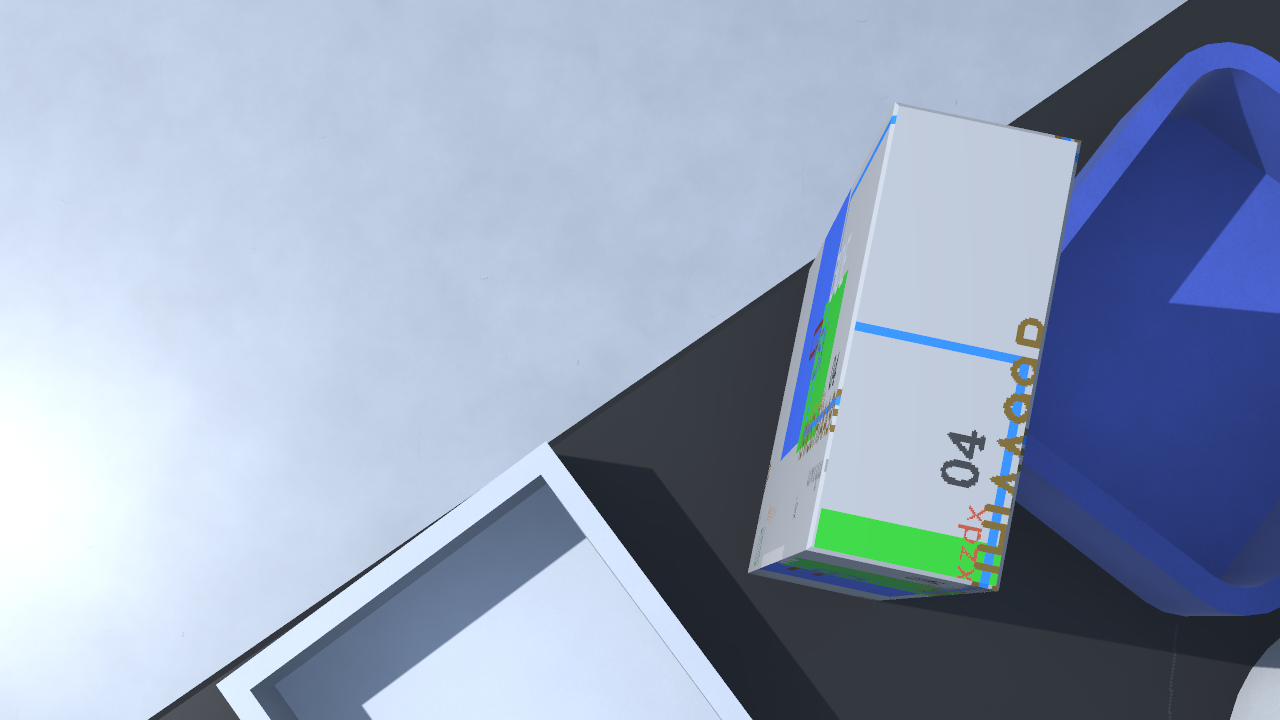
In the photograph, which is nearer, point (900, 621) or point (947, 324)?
point (947, 324)

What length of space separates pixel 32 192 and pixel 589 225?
35.9 cm

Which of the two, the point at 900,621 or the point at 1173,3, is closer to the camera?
the point at 900,621

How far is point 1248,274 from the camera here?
527 mm

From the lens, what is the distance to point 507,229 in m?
1.186

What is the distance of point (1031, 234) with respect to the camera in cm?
35.3

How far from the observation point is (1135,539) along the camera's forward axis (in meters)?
0.469

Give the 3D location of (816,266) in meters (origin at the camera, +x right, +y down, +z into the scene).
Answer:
(0.048, -0.025, 0.499)

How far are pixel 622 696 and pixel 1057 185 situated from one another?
0.713 feet

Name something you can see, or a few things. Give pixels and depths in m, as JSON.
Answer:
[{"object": "bin", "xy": [1171, 346], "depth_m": 0.524}]

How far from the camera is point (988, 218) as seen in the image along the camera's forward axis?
0.354m

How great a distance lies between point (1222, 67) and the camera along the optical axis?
1.596ft

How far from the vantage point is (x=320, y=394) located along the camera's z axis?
1170mm

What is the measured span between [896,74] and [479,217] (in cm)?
28.6

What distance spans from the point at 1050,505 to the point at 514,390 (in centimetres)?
70.4

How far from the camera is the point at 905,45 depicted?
3.950ft

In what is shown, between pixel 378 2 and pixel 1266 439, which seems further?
pixel 378 2

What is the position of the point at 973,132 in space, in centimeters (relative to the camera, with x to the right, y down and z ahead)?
(6.4, -4.4, 35.6)
